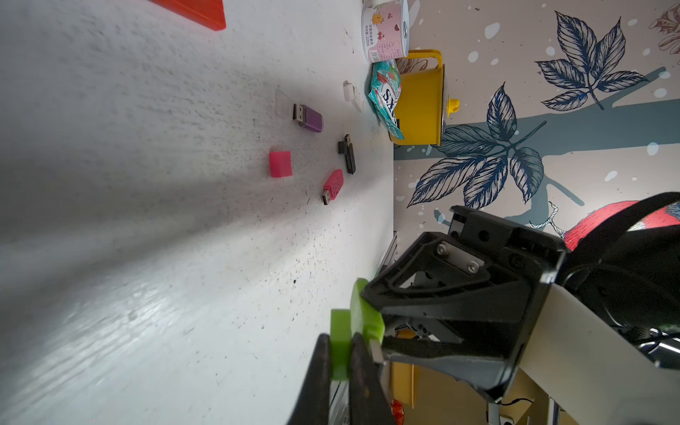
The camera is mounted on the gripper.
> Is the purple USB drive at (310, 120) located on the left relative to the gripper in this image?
Yes.
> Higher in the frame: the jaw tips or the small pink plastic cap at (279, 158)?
The small pink plastic cap at (279, 158).
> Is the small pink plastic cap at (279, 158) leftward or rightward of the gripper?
Left.
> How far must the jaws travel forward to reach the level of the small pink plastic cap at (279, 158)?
11.1 centimeters.
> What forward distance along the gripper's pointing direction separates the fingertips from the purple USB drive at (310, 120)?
16.6 centimeters.
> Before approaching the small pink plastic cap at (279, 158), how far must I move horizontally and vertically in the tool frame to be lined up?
4.3 centimeters to the left, 3.9 centimeters up.
